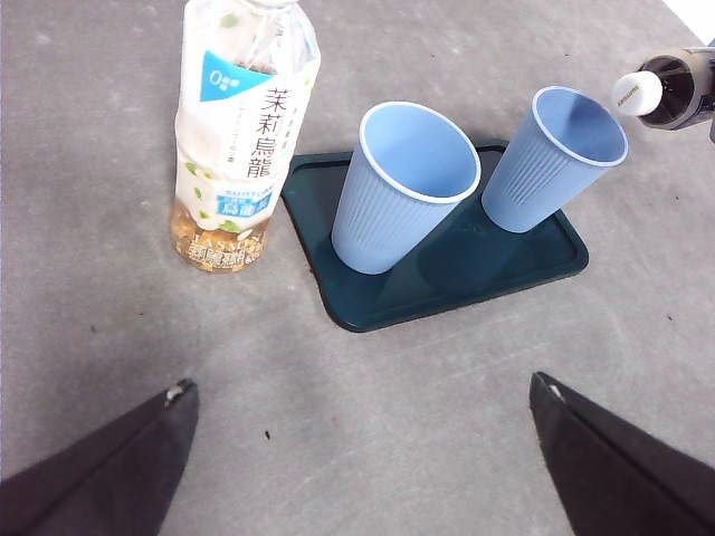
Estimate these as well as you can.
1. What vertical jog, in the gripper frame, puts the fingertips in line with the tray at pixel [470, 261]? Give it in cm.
Go 7.3 centimeters down.
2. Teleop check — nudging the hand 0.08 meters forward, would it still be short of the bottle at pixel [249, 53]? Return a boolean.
True
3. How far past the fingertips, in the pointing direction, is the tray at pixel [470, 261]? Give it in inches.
Roughly 11.7 inches.
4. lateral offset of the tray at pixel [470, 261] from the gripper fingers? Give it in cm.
My estimate is 8.7 centimeters right.
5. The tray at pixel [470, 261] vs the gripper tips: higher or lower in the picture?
The tray at pixel [470, 261] is higher in the picture.
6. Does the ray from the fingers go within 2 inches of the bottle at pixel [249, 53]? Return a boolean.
False
